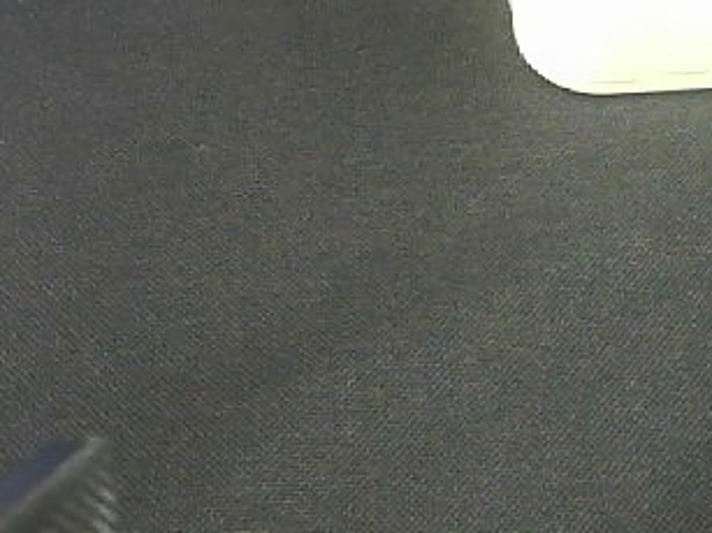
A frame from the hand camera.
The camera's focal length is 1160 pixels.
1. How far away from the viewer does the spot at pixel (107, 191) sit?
Maybe 421 mm.
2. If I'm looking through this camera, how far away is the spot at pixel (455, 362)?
The spot at pixel (455, 362) sits about 366 mm away.
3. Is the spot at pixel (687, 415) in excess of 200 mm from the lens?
Yes.
